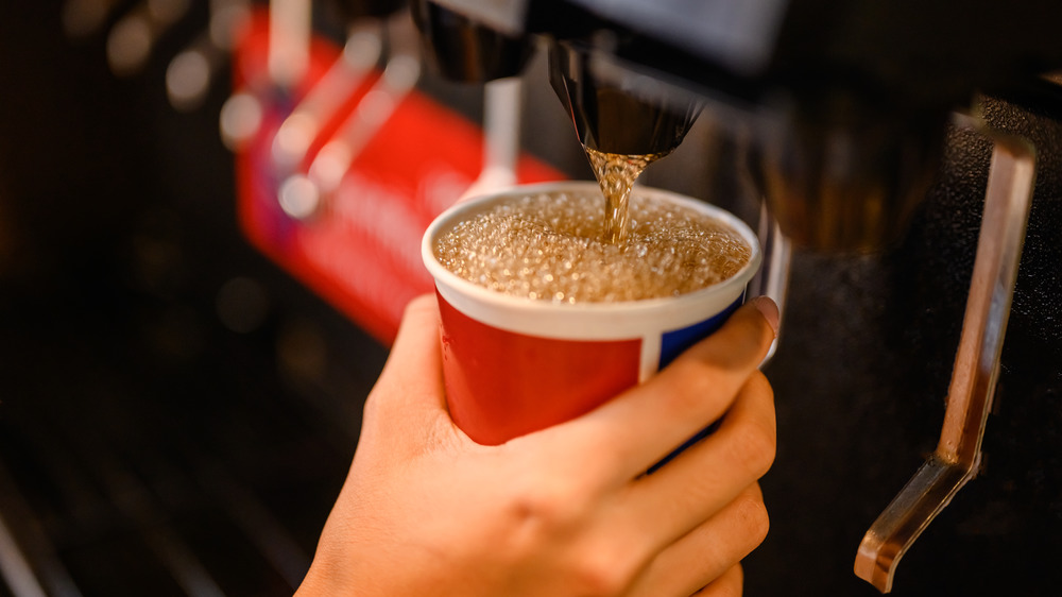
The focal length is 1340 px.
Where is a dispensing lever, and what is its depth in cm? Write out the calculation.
Location: (966, 365)
Endpoints: (887, 592), (1030, 146)
Size in the image = √((1030 − 887)² + (592 − 146)²) = 468 px
True size ≈ 12.7 cm
Distance from the camera = focal length × true size ÷ size in the image = 1340 × 12.7 ÷ 468 = 36.4 cm
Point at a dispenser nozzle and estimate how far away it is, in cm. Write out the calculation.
Location: (616, 106)
Endpoints: (549, 70), (681, 141)
Size in the image = √((681 − 549)² + (141 − 70)²) = 150 px
True size ≈ 4.0 cm
Distance from the camera = focal length × true size ÷ size in the image = 1340 × 4.0 ÷ 150 = 35.7 cm
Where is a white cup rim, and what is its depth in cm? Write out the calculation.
Location: (580, 308)
Endpoints: (421, 254), (758, 260)
Size in the image = √((758 − 421)² + (260 − 254)²) = 337 px
True size ≈ 8.9 cm
Distance from the camera = focal length × true size ÷ size in the image = 1340 × 8.9 ÷ 337 = 35.4 cm
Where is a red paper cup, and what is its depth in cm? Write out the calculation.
Location: (561, 341)
Endpoints: (443, 367), (755, 271)
Size in the image = √((755 − 443)² + (367 − 271)²) = 326 px
True size ≈ 8.7 cm
Distance from the camera = focal length × true size ÷ size in the image = 1340 × 8.7 ÷ 326 = 35.8 cm
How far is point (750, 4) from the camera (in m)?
0.29
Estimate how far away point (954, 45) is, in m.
0.29
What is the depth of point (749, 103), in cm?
30.1
